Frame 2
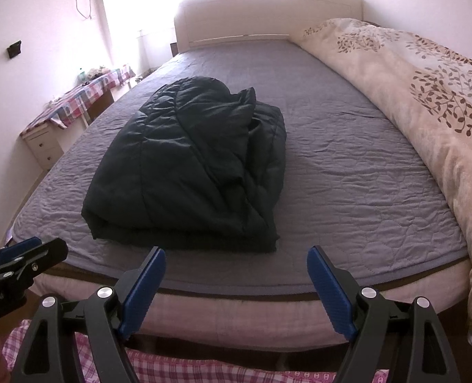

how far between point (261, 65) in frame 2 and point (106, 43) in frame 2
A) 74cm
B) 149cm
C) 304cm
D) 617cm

C) 304cm

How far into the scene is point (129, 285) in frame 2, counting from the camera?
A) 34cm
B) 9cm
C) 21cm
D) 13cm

B) 9cm

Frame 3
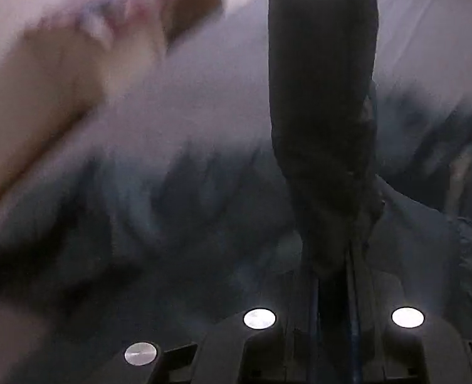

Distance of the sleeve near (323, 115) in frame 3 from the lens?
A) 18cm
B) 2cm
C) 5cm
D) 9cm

D) 9cm

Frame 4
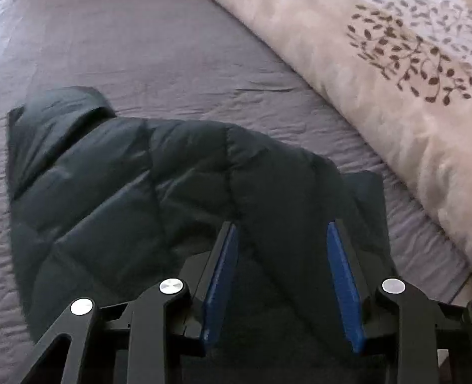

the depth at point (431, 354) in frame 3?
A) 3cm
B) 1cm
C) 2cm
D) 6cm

D) 6cm

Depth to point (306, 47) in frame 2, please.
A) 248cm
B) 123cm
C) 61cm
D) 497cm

B) 123cm

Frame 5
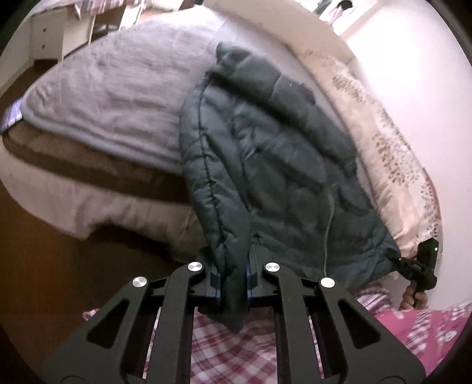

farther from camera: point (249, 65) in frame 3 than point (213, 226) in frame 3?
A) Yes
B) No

A) Yes

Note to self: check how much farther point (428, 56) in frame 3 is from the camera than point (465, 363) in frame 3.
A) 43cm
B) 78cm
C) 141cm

A) 43cm

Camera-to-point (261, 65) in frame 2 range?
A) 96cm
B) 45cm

A) 96cm

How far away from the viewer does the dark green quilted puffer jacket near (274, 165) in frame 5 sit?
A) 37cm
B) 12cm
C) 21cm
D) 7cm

C) 21cm

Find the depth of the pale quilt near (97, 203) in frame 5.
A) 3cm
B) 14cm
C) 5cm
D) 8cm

B) 14cm

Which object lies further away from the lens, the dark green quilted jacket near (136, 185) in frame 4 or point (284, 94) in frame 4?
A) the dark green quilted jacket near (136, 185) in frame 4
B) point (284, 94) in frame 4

B) point (284, 94) in frame 4

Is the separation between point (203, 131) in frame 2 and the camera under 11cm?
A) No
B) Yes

A) No

